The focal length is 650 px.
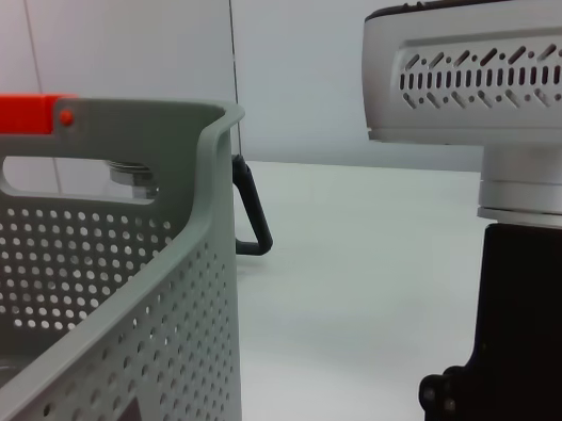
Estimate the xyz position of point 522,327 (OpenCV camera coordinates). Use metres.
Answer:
(0.082, 0.040, 0.224)

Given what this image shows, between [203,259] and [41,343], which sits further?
[41,343]

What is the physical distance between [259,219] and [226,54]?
402 millimetres

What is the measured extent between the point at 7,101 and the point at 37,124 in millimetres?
22

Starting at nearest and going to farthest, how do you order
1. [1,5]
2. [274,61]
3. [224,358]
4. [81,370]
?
[81,370] → [224,358] → [1,5] → [274,61]

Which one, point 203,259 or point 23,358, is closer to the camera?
point 203,259

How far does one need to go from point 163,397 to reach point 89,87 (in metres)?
0.432

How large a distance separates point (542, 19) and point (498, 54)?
0.016 metres

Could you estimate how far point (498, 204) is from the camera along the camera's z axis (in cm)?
23.1

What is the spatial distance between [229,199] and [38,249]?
0.164 m

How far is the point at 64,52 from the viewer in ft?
1.918

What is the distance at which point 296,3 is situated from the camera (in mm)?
865

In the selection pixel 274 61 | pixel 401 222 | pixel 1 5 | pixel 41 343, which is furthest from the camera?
pixel 274 61

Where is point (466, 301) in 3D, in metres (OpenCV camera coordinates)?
(0.149, 0.073, 0.525)

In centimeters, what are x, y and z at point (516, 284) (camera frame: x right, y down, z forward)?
(8.2, 2.6, 22.8)

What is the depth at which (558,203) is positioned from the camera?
8.59 inches

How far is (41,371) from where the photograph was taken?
0.587ft

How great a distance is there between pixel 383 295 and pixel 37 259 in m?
0.272

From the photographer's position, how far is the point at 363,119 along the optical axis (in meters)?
0.900

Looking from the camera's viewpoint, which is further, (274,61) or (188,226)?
(274,61)

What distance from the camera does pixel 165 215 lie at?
0.386m

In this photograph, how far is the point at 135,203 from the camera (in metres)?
0.392

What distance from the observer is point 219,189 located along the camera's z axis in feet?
0.968
